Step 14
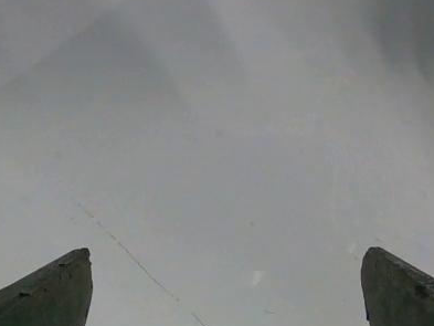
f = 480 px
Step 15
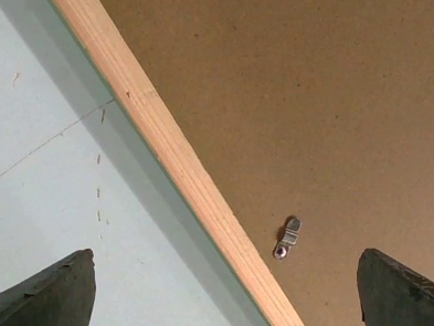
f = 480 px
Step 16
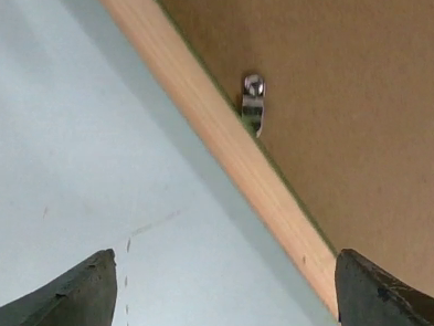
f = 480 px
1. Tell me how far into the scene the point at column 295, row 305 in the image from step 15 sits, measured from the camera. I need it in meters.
0.257
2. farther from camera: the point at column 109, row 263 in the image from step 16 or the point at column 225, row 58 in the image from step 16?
point at column 225, row 58 in the image from step 16
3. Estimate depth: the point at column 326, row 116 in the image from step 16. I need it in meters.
0.182
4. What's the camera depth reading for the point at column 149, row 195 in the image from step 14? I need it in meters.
0.215
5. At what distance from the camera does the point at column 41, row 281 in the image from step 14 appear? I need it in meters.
0.113
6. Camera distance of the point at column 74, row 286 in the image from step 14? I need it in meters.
0.132
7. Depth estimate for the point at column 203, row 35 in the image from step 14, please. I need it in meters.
0.214
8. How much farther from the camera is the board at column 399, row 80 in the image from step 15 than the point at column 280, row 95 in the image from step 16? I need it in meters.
0.068
